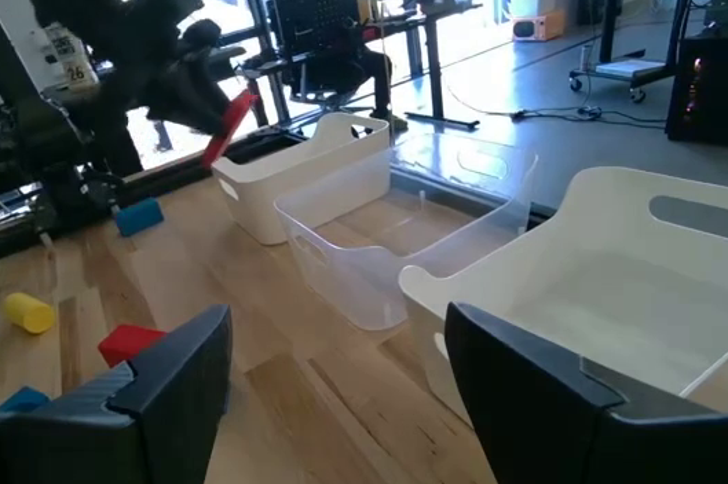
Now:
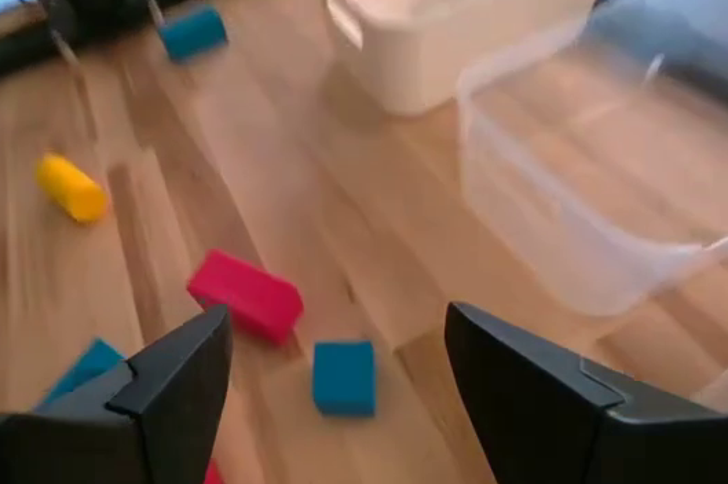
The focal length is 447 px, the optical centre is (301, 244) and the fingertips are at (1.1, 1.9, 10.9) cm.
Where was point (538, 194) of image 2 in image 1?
[314, 246]
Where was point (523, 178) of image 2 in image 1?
[309, 240]
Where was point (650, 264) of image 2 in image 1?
[376, 273]
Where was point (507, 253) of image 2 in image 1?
[329, 308]
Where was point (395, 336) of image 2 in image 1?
[246, 363]
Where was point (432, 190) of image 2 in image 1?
[286, 281]
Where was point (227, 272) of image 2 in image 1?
[129, 335]
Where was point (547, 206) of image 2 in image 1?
[320, 253]
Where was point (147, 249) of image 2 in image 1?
[79, 345]
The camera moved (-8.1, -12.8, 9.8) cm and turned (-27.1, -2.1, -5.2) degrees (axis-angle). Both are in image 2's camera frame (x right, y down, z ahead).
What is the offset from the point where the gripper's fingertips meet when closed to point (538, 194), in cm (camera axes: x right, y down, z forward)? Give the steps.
In image 1: (314, 246)
Lens distortion: small
With the camera's turn undone = (314, 246) rotated by (27.1, 2.1, 5.2) degrees = (344, 20)
Shift in x = 344 - 538 = -194 px
Pixels from centre = 344 - 301 = 43 px
Depth = (focal length * move right - pixels from centre * move ahead) / shift = (447 * (-8.1) - 43 * 9.8) / (-194) = (-3620.7 - 421.4) / (-194) = -4042.1 / (-194) = 20.8 cm
Right of the camera = (x - centre x) * depth / focal length = (538 - 301) * 20.8 / 447 = 11.0 cm
Down from the camera = (y - centre y) * depth / focal length = (194 - 244) * 20.8 / 447 = -2.3 cm
From the fingertips = (right, down, depth) - fingertips = (11.0, -2.3, 20.8) - (1.1, 1.9, 10.9) = (9.9, -4.2, 9.9) cm
Between the fingers? no
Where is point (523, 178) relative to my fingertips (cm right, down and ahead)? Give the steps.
In image 1: (309, 240)
Lens distortion: small
With the camera's turn undone = (309, 240) rotated by (27.1, 2.1, 5.2) degrees = (339, 12)
Shift in x = 339 - 523 = -184 px
Pixels from centre = 339 - 301 = 38 px
Depth = (focal length * move right - pixels from centre * move ahead) / shift = (447 * (-8.1) - 38 * 9.8) / (-184) = (-3620.7 - 372.4) / (-184) = -3993.1 / (-184) = 21.7 cm
Right of the camera = (x - centre x) * depth / focal length = (523 - 301) * 21.7 / 447 = 10.8 cm
Down from the camera = (y - centre y) * depth / focal length = (178 - 244) * 21.7 / 447 = -3.2 cm
From the fingertips = (right, down, depth) - fingertips = (10.8, -3.2, 21.7) - (1.1, 1.9, 10.9) = (9.7, -5.1, 10.8) cm
Between the fingers? no
